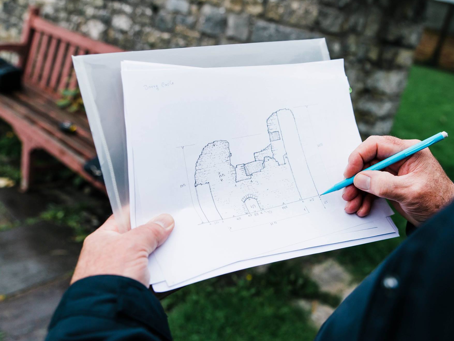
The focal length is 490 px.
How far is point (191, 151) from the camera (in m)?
0.47
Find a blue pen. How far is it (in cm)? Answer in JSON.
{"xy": [392, 159], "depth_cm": 49.3}
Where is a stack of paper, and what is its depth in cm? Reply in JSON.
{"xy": [238, 160], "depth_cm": 48.1}
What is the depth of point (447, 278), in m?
0.29
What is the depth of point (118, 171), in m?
0.44
